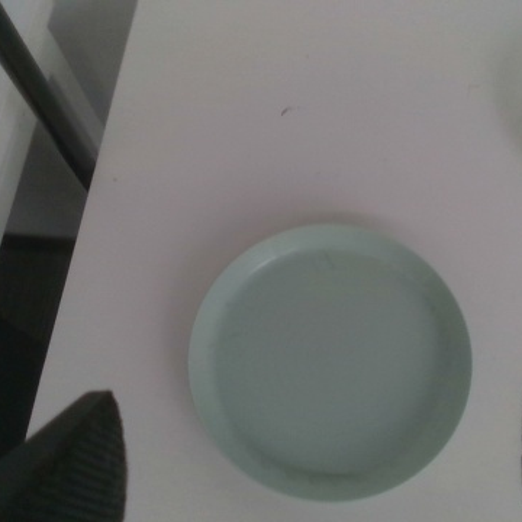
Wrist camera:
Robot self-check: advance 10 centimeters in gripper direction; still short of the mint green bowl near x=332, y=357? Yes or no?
Yes

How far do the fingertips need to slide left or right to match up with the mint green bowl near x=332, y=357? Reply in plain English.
That's 1.3 centimeters to the right.

